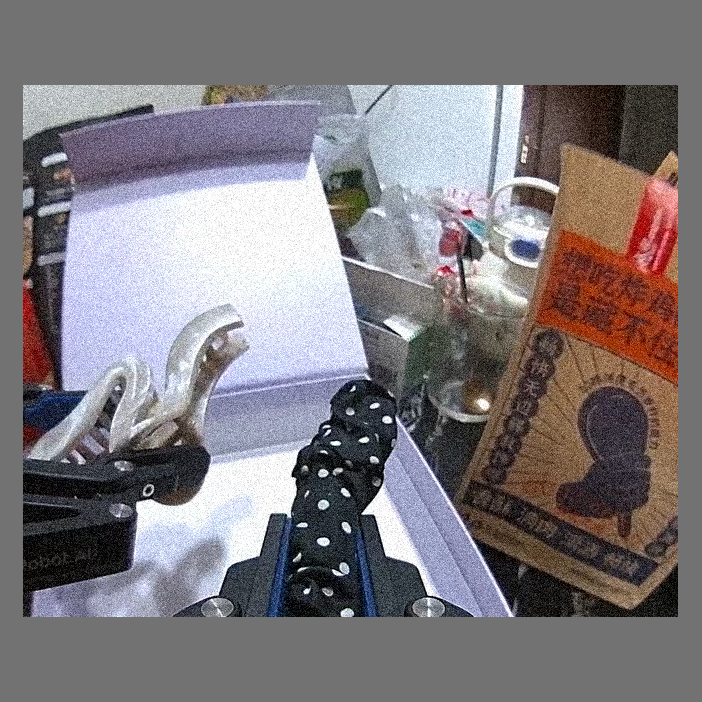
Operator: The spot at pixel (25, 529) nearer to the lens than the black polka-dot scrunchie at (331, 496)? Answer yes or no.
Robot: Yes.
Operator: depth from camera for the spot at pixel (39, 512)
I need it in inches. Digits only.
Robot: 3.1
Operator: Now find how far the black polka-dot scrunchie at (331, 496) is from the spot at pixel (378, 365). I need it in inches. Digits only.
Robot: 9.9
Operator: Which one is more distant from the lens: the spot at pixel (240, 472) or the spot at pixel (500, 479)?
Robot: spot at pixel (240, 472)
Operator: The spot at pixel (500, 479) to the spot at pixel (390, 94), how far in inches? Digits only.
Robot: 33.9
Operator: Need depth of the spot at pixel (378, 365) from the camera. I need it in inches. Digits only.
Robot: 14.1
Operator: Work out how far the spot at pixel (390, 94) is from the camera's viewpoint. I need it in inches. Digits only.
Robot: 31.6
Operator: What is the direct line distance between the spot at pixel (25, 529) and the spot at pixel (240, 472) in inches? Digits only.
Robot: 8.9
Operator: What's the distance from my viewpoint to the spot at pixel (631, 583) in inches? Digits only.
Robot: 7.5
